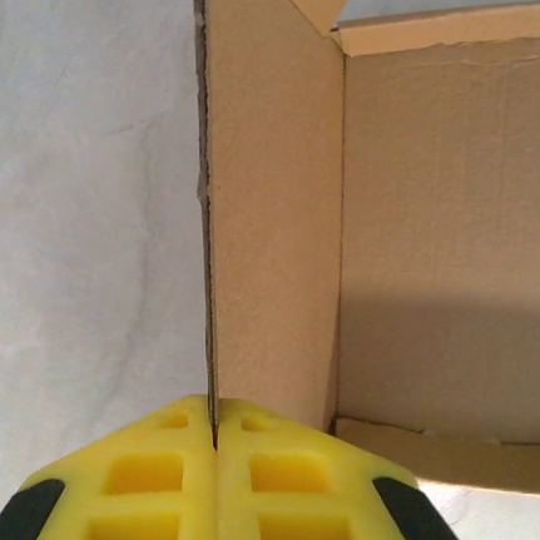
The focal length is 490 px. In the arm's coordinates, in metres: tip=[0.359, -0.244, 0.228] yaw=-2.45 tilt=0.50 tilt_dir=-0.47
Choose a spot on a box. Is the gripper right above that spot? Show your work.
Box: pixel (411, 188)
Where the gripper would land: (290, 299)
Offset right in the picture ~ 0.067 m
Offset up in the picture ~ 0.062 m
Picture right, in the arm's axes = (cos(yaw), sin(yaw)) = (cos(-2.45), sin(-2.45)) = (-0.770, -0.638)
Picture up, in the arm's axes = (-sin(yaw), cos(yaw)) = (0.638, -0.770)
Move = offset right * picture right + offset up * picture up = 0.067 * (-0.770, -0.638) + 0.062 * (0.638, -0.770) = (-0.012, -0.090) m
Goal = tip + move = (0.359, -0.244) + (-0.012, -0.090) = (0.347, -0.334) m
Distance to move = sqrt((-0.012)**2 + (-0.090)**2) = 0.091 m
Lined up (within 0.02 m)? 0.091 >= 0.02, so no
